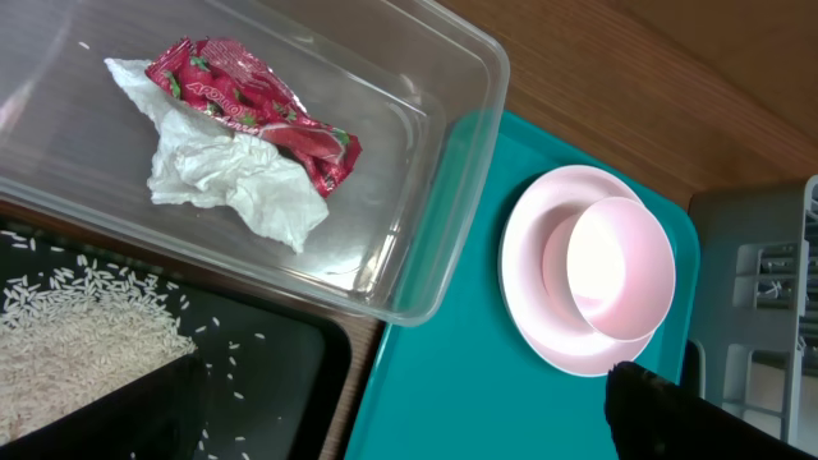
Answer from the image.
Looking at the image, how far left or right of the fingertips is the shallow black rectangular plastic tray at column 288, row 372? -> 8.5 cm to the left
Looking at the image, how far left or right of the fingertips is the white napkin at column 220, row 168? -> 11.7 cm to the left
Looking at the image, how far left or right of the fingertips is the red wrapper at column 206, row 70? -> 12.4 cm to the left
Project the fingertip-to-white napkin vector onto the approach axis: how long is it? -> Approx. 17.6 cm
Along the tool's pointing axis, how far past the tip is the shallow black rectangular plastic tray? -> Approx. 14.7 cm
To aim straight at the red wrapper, how far up or down in the gripper frame should the gripper travel? -> 5.0 cm up
